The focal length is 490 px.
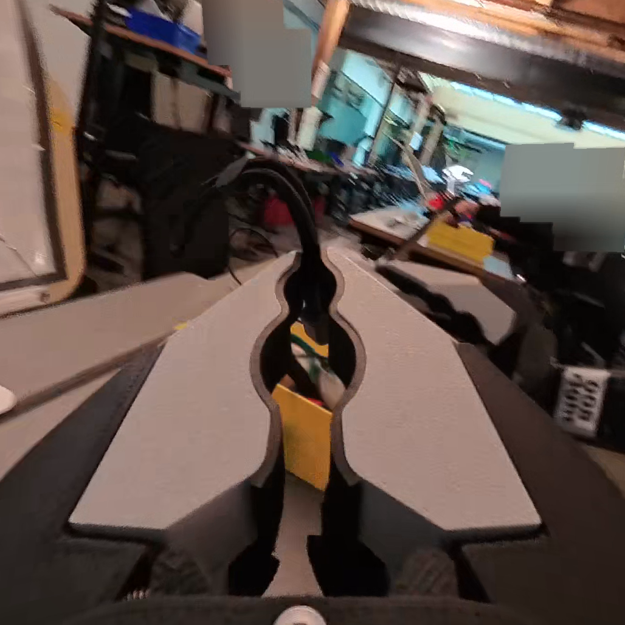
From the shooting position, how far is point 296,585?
440mm

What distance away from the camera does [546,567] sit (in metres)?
0.061

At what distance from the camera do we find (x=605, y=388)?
279 mm

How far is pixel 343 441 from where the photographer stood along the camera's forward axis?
7.7 cm

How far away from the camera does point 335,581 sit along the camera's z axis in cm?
44.6

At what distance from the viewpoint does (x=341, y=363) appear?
0.106 m

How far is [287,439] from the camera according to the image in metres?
0.560
